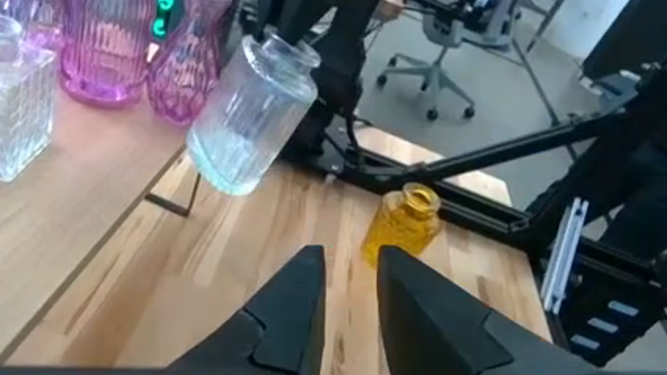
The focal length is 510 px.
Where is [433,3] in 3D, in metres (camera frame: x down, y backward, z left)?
(-0.643, -1.786, -0.349)

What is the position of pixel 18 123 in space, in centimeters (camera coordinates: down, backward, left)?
(-3.7, -28.1, 18.1)

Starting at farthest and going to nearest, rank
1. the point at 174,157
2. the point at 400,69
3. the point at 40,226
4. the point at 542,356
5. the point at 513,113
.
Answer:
1. the point at 513,113
2. the point at 400,69
3. the point at 174,157
4. the point at 40,226
5. the point at 542,356

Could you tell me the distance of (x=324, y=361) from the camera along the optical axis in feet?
1.554

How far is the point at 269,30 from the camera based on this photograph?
26.0cm

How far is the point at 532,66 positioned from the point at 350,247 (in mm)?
4751

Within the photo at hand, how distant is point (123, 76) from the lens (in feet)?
1.254

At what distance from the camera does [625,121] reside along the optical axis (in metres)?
0.624

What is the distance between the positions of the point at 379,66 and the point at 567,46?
2757 millimetres

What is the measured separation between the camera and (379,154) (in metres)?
0.760

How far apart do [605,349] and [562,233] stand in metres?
0.259

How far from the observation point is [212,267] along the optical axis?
19.95 inches

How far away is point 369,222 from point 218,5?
0.371 metres

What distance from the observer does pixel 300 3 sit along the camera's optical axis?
0.255 meters

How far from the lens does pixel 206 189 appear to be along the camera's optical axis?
592 mm

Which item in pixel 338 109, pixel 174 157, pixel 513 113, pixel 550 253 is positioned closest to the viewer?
pixel 174 157

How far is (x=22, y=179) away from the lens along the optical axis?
307 mm

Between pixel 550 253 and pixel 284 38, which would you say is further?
pixel 550 253

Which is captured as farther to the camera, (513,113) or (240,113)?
(513,113)

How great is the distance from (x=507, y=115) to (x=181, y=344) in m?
3.510

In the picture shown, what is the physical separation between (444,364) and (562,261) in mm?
684

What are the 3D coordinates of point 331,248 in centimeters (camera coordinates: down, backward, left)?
(7.1, -59.7, 0.3)

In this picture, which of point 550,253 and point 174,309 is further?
point 550,253
